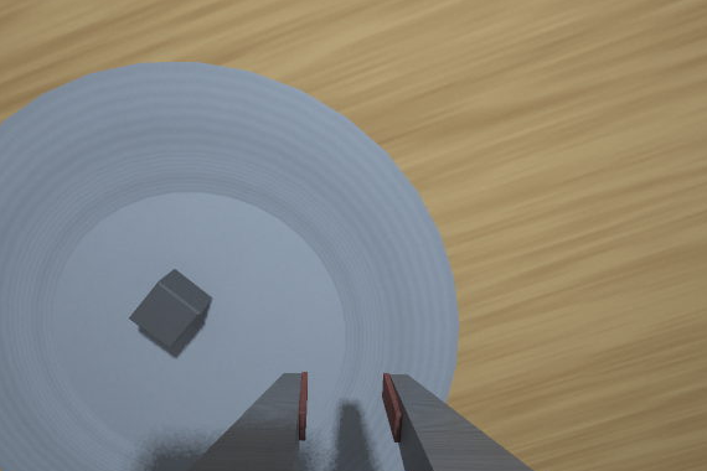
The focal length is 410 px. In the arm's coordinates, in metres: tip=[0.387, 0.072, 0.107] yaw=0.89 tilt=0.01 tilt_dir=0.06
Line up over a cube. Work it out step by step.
Cube: at (170, 308)
Going straight down, the gripper lands at: (335, 308)
Gap right in the picture ~ -0.075 m
Gap up in the picture ~ 0.008 m
Picture right, in the arm's axes = (cos(yaw), sin(yaw)) = (cos(0.89), sin(0.89)) = (0.629, 0.777)
Picture up, in the arm's axes = (-sin(yaw), cos(yaw)) = (-0.777, 0.629)
Move = gap right * picture right + gap up * picture up = -0.075 * (0.629, 0.777) + 0.008 * (-0.777, 0.629) = (-0.053, -0.053) m
New position = tip + move = (0.387, 0.072) + (-0.053, -0.053) = (0.334, 0.019) m
Distance to move = sqrt((-0.053)**2 + (-0.053)**2) = 0.075 m
Lined up already (within 0.02 m)? 0.075 >= 0.02, so no
